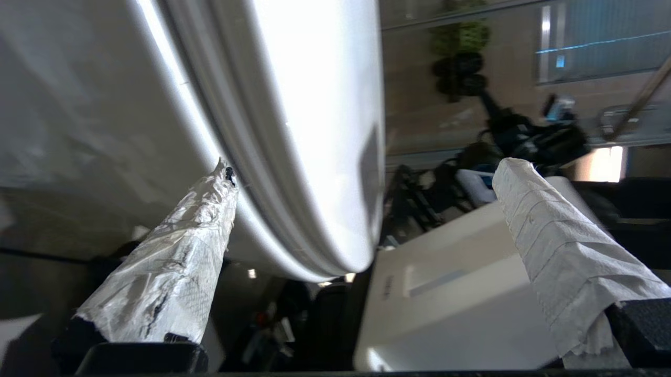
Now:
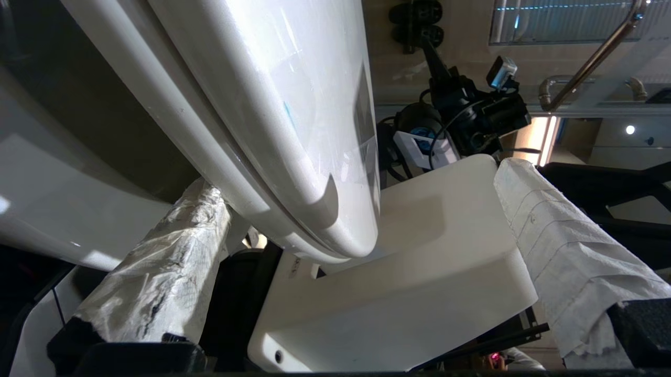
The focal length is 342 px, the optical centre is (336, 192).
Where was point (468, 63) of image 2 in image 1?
[516, 104]
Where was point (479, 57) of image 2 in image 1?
[526, 98]
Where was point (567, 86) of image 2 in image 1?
[626, 115]
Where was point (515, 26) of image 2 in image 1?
[559, 65]
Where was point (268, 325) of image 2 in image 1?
[370, 341]
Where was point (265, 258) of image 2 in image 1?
[352, 289]
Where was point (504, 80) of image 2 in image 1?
[560, 114]
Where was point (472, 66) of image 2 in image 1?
[520, 107]
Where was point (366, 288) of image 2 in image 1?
[461, 299]
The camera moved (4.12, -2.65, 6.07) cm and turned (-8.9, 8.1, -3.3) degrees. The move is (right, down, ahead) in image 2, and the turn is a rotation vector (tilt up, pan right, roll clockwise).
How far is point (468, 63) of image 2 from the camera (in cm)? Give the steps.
In image 1: (516, 104)
Lens distortion: small
With the camera's turn undone = (516, 104) rotated by (8.9, -8.1, 3.3) degrees = (471, 61)
Parallax in x = 471 - 468 = 3 px, too small to triangulate
Depth ~ 153.7 cm
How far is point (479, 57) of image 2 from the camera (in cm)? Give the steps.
In image 1: (526, 98)
Lens distortion: small
With the camera's turn undone = (526, 98) rotated by (8.9, -8.1, 3.3) degrees = (481, 56)
Parallax in x = 481 - 479 = 2 px, too small to triangulate
Depth ~ 151.8 cm
